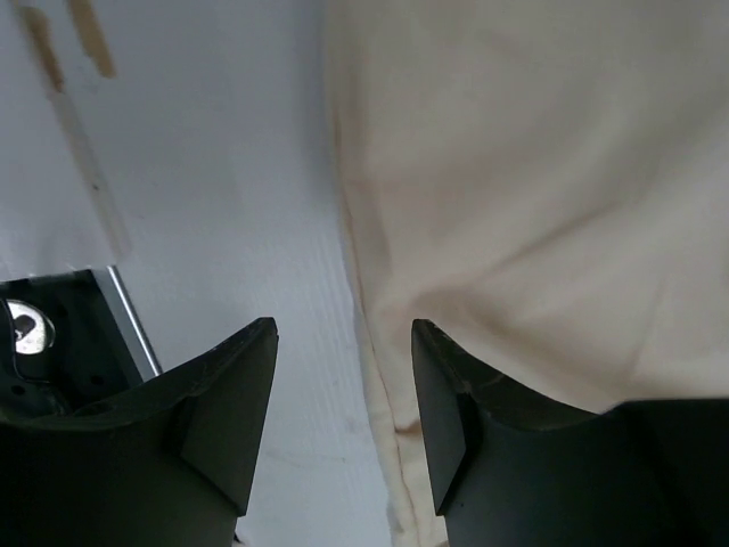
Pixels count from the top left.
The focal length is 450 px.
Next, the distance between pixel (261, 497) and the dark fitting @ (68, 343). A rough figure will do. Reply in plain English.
It's about 14 cm.

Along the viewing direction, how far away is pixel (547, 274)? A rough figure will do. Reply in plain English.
It's roughly 20 cm from the lens.

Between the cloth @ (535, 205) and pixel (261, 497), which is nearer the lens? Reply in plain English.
That would be the cloth @ (535, 205).

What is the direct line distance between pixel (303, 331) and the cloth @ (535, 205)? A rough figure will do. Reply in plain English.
The distance is about 12 cm.

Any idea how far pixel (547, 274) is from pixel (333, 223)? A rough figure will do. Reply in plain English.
I get 10 cm.

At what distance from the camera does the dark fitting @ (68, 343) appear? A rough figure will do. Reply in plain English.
Roughly 21 cm.

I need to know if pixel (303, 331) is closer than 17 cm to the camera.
no

